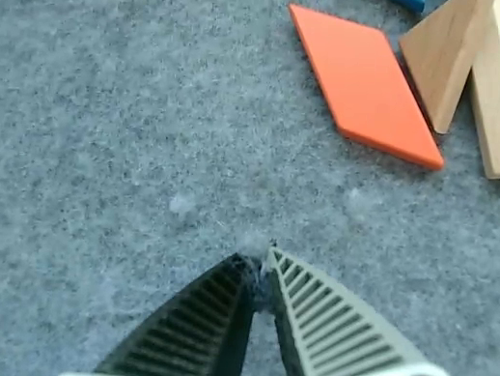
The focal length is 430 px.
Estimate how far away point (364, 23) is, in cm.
15.5
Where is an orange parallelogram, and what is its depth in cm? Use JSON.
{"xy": [364, 78], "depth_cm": 14.3}
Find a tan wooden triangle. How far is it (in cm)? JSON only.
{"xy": [451, 45], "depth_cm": 13.4}
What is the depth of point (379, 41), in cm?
14.4
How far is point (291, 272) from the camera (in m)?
0.117
